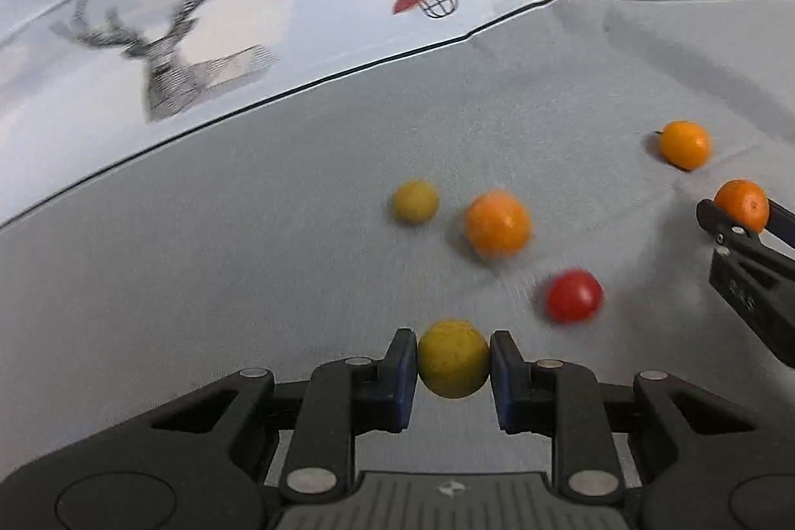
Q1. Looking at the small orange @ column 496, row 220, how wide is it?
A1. 3.6 centimetres.

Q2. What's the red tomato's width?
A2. 3.0 centimetres.

